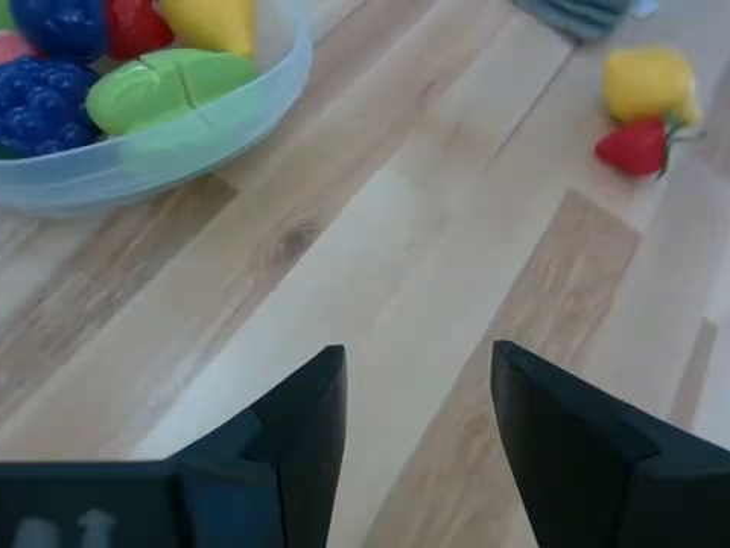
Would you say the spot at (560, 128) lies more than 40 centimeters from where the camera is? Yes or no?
No
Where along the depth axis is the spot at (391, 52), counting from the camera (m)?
0.290 meters
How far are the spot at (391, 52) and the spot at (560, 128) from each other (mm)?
108 millimeters
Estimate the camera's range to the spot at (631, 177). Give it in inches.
10.9 inches
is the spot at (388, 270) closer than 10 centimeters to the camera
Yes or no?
No
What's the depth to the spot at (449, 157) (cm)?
26.3 centimeters
